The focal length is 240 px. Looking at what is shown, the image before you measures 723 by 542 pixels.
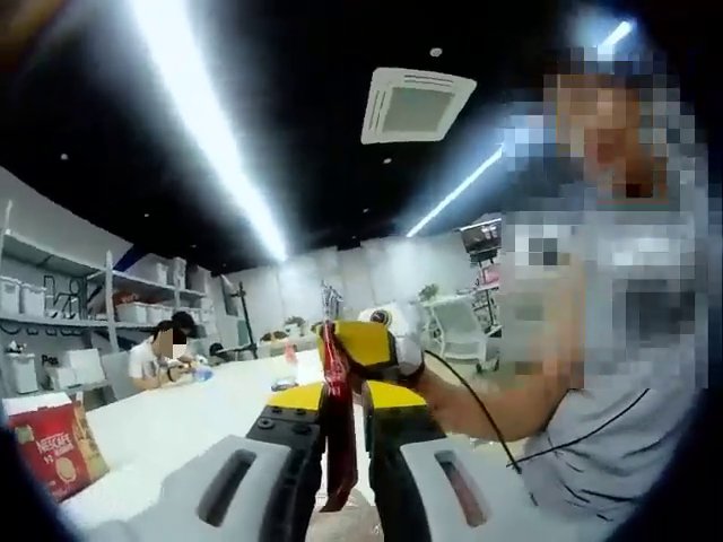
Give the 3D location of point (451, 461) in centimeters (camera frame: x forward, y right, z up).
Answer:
(5.3, 3.0, -5.8)

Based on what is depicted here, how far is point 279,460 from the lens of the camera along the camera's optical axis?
52 mm

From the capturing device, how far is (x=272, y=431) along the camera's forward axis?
0.062 m

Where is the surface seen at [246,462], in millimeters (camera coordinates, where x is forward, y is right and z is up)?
(51, -33, -58)

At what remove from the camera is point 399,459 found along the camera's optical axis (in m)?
0.056

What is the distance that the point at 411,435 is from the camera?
0.206 feet

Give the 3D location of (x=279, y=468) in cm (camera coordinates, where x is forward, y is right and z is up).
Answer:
(5.0, -2.2, -5.7)

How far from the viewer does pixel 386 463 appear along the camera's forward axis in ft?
0.181

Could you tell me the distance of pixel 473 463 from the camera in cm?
4.9

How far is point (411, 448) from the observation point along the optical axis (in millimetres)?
57

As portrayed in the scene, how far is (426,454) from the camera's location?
2.15 inches

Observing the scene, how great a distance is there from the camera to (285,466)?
0.051 m
